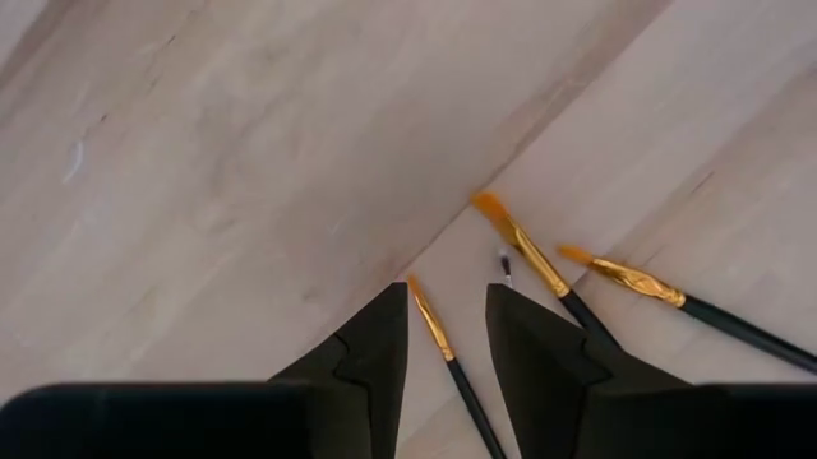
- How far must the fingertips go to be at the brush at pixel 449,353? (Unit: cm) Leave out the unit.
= 4.3
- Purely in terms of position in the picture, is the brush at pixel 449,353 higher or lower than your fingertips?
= lower
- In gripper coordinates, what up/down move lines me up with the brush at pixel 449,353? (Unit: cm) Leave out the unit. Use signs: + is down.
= 3.4
